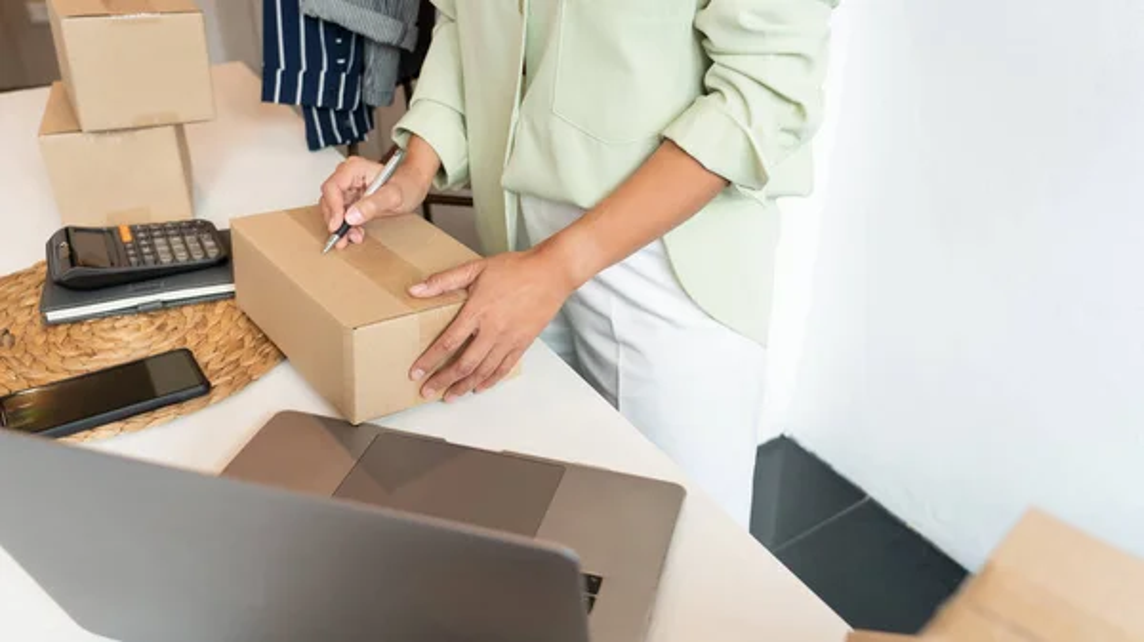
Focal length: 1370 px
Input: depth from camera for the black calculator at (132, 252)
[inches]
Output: 54.5 in
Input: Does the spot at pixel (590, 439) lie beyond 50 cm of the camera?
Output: Yes
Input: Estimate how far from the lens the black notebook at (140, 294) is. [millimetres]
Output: 1343 mm
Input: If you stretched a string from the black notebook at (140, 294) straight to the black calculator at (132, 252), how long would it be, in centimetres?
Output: 6.3 cm
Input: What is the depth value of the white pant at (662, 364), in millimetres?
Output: 1416 mm
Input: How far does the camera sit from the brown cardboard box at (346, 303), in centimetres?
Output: 118.8 cm
